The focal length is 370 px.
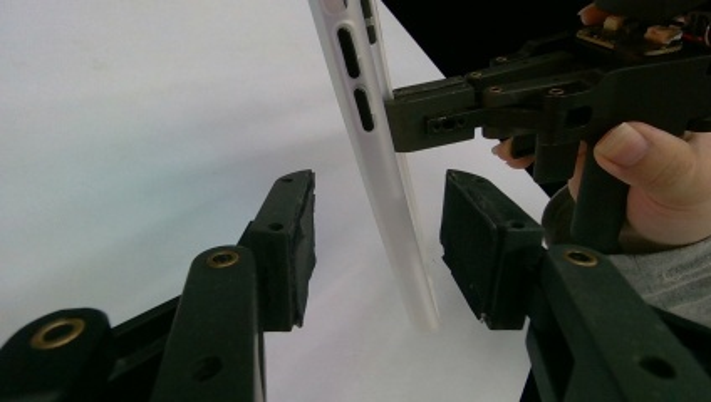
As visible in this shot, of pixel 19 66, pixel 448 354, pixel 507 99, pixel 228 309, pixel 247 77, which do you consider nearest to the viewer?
pixel 228 309

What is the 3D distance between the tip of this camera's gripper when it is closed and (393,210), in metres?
0.037

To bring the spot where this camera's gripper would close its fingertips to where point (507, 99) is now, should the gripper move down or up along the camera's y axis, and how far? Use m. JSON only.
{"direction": "up", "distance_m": 0.049}

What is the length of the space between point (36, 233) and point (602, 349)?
0.208m

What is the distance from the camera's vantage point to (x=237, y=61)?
28.9 centimetres

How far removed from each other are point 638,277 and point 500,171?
27.4 cm

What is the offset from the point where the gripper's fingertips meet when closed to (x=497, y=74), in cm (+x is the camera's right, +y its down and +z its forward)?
(5.2, -6.3, 4.5)

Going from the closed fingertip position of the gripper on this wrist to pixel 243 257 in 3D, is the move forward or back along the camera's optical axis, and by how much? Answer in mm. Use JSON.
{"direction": "back", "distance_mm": 39}

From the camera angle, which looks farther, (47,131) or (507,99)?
(47,131)

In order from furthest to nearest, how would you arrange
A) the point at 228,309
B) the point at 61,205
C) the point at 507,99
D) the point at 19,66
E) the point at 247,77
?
the point at 247,77
the point at 19,66
the point at 61,205
the point at 507,99
the point at 228,309

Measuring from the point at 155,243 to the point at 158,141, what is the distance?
66 mm

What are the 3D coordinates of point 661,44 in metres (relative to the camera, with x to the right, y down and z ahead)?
(0.118, -0.060, 0.139)

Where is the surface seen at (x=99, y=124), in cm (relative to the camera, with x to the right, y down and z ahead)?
(-14.2, -4.3, 20.1)

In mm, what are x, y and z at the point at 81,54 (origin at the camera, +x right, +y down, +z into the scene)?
(-164, -88, 216)

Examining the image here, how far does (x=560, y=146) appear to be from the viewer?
164mm

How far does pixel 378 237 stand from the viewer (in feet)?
0.913

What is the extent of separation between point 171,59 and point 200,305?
248 mm

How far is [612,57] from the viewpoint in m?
0.146

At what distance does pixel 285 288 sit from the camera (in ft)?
0.261

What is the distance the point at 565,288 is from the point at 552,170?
124mm

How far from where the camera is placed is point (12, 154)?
0.171 metres

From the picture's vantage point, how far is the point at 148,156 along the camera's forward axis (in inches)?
8.18

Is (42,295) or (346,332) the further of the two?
(346,332)

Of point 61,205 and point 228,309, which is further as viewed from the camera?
point 61,205

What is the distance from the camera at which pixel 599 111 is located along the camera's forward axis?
140 millimetres

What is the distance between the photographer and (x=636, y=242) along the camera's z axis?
0.652 ft
